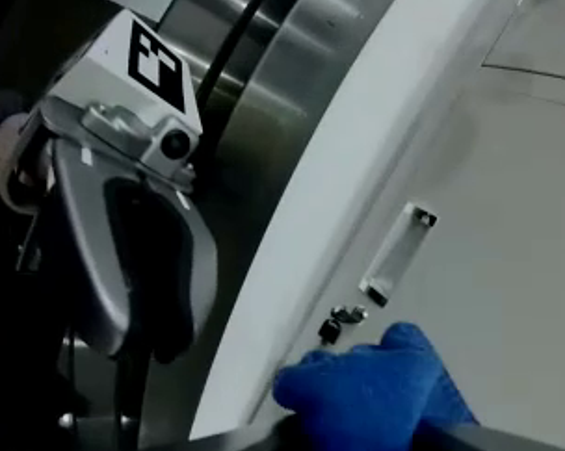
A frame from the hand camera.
The camera's distance to point (123, 340) comes out to 9.3 cm.
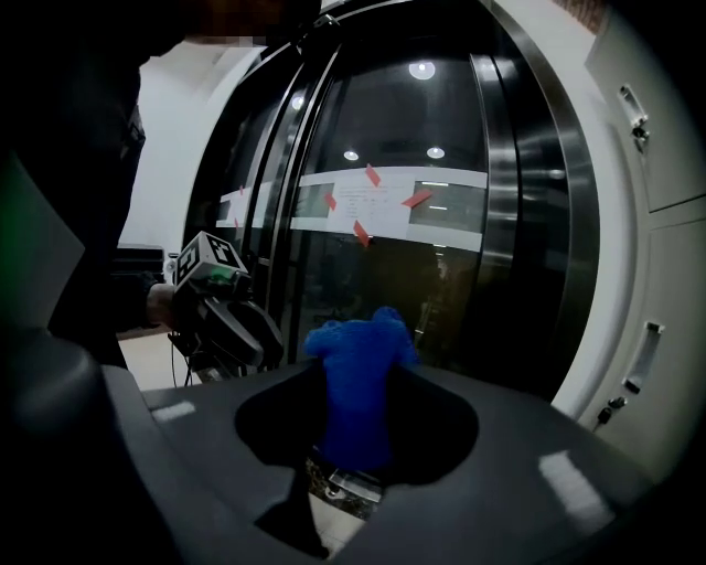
The camera's distance to point (469, 276) comes out to 38.7 cm.
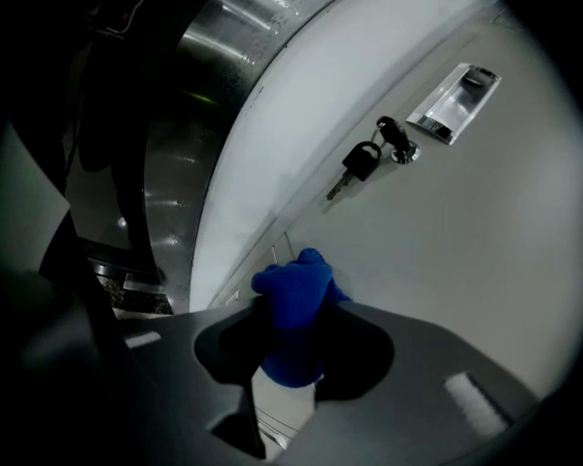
The camera's distance to point (361, 300) comes out to 8.6 cm.
